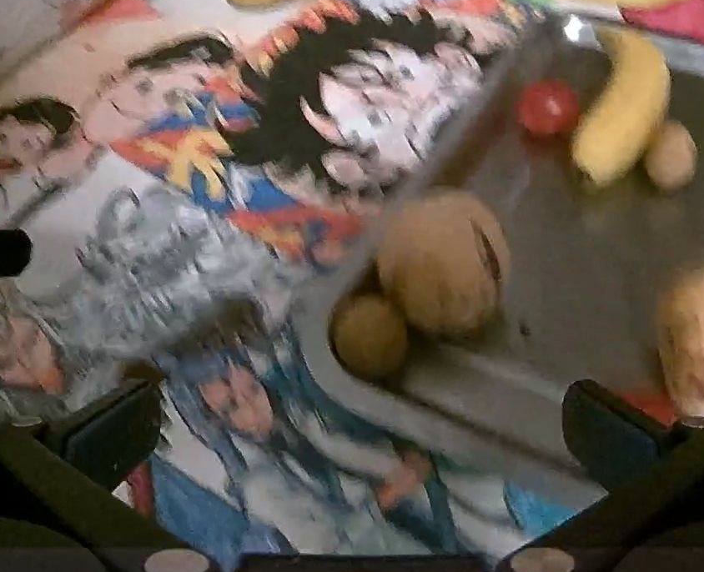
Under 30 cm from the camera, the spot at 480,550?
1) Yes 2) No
1
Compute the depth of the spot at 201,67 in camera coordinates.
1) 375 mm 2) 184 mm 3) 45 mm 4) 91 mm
1
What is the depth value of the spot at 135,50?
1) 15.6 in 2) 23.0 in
1
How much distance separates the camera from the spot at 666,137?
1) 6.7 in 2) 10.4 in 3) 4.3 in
2
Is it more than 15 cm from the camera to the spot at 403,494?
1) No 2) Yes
2
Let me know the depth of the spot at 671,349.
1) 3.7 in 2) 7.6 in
2
